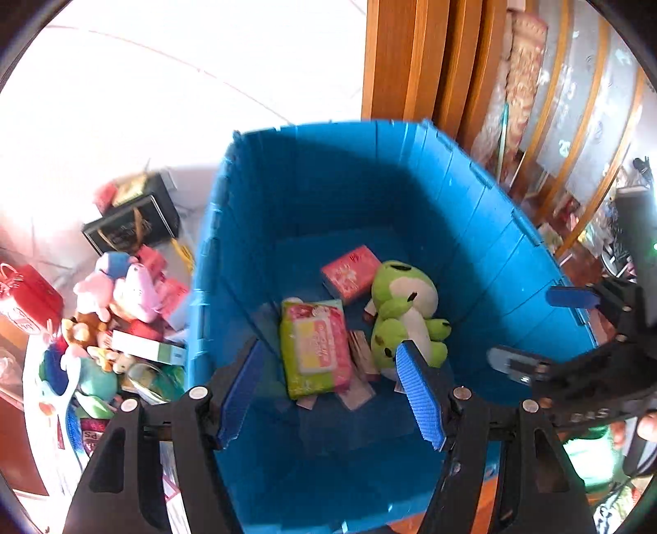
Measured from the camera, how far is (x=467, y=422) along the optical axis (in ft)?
0.196
